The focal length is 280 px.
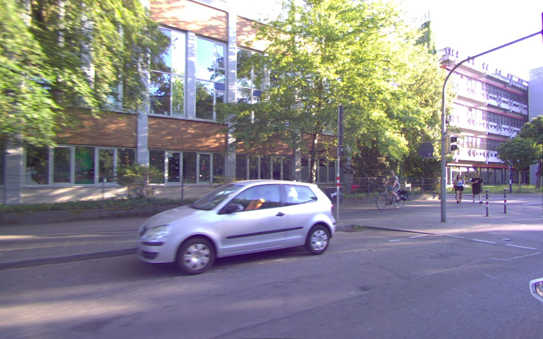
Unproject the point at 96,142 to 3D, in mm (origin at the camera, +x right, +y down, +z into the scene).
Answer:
(-7946, -1239, 12487)

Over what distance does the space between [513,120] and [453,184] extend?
161ft

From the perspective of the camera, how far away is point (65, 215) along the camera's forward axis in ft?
27.9

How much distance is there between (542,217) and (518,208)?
3.37 metres

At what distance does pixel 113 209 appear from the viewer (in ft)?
30.0

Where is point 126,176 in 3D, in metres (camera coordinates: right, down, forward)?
(-5.33, 0.18, 10.08)

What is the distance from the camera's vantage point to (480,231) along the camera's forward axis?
7820 mm

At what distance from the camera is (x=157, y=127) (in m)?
13.8

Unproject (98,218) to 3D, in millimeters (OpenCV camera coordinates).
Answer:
(-5596, 1451, 8906)

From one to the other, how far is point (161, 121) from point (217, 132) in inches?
115

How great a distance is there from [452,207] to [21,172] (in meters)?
18.7

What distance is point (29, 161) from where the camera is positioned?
13560 millimetres

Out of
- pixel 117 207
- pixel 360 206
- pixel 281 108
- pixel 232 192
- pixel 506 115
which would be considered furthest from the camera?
pixel 506 115

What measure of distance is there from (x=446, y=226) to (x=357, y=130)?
13.0ft

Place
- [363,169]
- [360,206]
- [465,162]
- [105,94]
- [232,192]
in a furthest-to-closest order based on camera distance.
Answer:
[465,162], [363,169], [360,206], [105,94], [232,192]

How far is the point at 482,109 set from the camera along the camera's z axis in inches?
1715

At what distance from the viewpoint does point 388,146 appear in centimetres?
1429

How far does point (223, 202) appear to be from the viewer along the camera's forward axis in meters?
4.76

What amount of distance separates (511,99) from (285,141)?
55027mm

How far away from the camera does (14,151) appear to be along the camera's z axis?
36.1 ft

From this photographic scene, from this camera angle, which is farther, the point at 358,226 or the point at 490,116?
the point at 490,116

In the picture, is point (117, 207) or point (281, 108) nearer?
point (117, 207)

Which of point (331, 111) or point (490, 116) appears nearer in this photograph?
point (331, 111)
